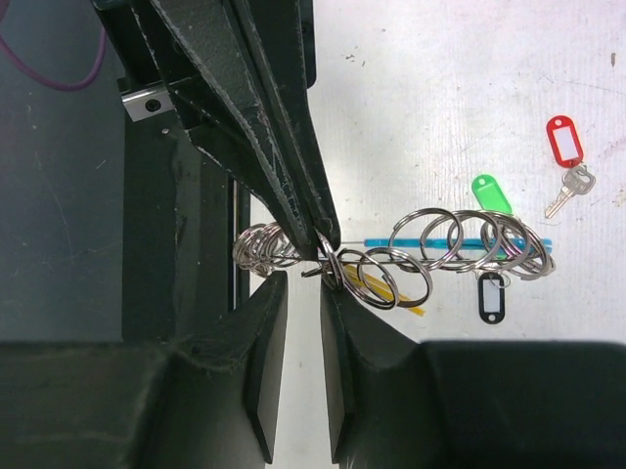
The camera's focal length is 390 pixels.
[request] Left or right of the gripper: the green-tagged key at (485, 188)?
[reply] I'd say right.
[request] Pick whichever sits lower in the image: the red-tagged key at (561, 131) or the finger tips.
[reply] In the image, the finger tips appear lower than the red-tagged key at (561, 131).
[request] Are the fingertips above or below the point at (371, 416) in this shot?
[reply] In the shot, the fingertips are above the point at (371, 416).
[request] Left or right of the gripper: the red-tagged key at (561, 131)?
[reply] I'd say right.
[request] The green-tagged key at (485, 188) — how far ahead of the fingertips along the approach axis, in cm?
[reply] 18.3 cm ahead.
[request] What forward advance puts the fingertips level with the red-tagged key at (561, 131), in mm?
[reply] 214 mm forward.
